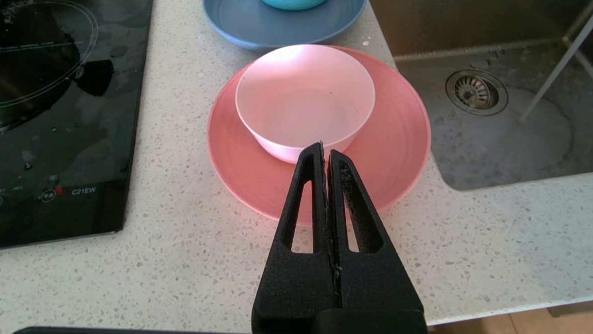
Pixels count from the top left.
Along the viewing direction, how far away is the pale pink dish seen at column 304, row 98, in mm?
Roughly 308mm.

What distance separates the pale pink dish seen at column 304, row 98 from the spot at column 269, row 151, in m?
Straight line: 0.075m.

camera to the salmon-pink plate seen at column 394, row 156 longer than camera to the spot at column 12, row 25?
nope

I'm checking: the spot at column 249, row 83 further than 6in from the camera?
yep

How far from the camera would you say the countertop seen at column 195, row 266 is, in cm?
Looks like 24.4cm.

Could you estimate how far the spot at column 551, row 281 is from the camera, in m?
About 0.238m from the camera.

